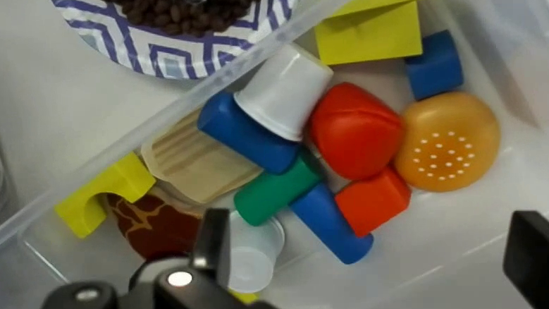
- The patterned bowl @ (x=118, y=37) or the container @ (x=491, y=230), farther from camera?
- Farther: the container
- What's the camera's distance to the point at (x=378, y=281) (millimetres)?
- It's 409 mm away.
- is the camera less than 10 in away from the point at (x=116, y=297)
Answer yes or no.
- Yes
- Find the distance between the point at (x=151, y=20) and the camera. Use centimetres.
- About 31.4 cm from the camera.
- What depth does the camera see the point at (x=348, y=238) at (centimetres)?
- Around 35.3 cm.
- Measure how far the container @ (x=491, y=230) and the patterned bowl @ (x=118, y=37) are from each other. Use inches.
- It's about 11.5 in.
